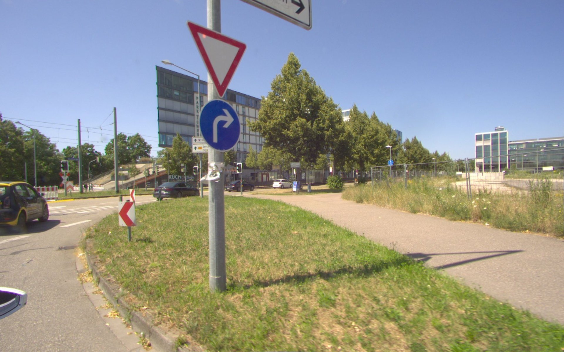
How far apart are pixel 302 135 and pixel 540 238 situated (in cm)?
2220

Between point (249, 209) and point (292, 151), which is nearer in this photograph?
point (249, 209)

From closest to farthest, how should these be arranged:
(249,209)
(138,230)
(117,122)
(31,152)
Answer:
(138,230) → (249,209) → (117,122) → (31,152)

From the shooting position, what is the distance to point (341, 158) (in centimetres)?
4164

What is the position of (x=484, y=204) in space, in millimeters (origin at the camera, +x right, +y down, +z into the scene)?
(5920, 648, 8451)

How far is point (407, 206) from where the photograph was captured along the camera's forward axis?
1133 cm

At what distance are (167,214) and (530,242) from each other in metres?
10.9

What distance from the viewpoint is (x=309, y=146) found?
1114 inches

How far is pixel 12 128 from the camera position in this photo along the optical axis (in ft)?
142

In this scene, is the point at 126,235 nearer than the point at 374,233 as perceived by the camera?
Yes

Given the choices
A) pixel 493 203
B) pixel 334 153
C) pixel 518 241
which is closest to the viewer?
pixel 518 241

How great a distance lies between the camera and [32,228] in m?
9.12

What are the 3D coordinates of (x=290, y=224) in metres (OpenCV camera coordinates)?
(0.24, 1.24, 8.65)

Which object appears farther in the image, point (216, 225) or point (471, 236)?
point (216, 225)

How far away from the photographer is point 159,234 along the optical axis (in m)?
7.06

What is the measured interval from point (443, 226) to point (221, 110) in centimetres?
744

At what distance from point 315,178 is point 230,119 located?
2218 inches

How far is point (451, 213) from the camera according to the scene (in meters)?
9.26

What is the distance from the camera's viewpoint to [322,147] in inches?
1182

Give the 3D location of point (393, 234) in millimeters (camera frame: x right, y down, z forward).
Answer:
(2842, 1320, 7405)

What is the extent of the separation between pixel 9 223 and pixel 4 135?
162ft

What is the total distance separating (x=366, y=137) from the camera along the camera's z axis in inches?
1784

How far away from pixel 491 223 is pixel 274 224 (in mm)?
5842
